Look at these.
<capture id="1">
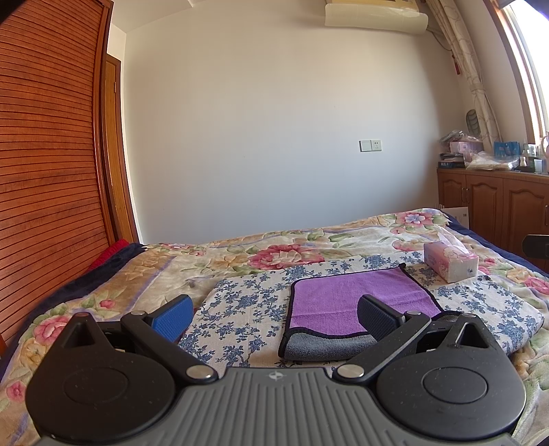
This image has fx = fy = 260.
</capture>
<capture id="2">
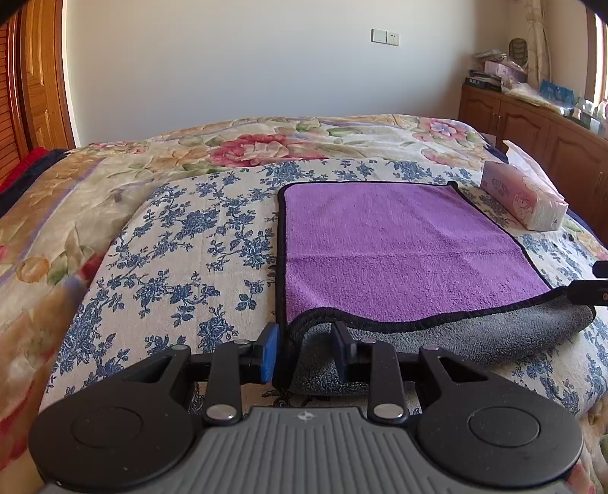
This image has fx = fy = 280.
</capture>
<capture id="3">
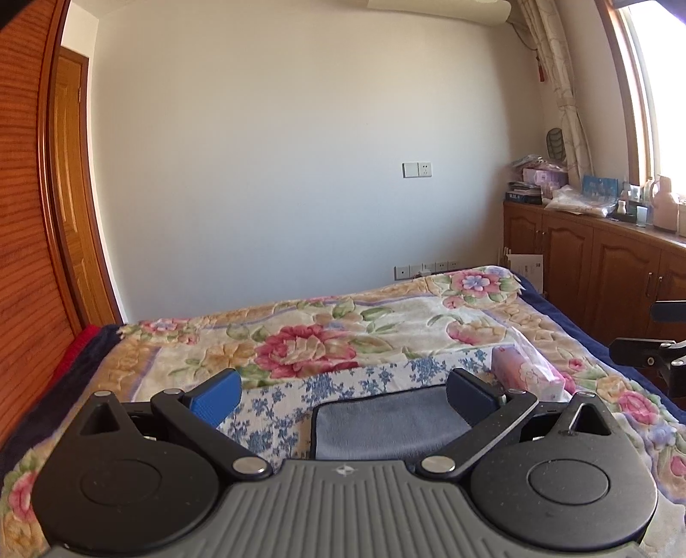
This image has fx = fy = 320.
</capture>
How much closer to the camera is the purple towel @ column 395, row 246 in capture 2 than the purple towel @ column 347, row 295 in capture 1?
0.237 m
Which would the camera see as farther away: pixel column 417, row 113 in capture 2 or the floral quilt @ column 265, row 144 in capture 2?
Pixel column 417, row 113 in capture 2
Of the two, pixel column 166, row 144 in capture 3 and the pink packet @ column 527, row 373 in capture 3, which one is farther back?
Pixel column 166, row 144 in capture 3
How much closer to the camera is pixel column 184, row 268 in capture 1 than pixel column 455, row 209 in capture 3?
0.902 m
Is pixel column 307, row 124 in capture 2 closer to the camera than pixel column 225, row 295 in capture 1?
No
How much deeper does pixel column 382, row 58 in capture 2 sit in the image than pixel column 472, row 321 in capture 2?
1.081 m
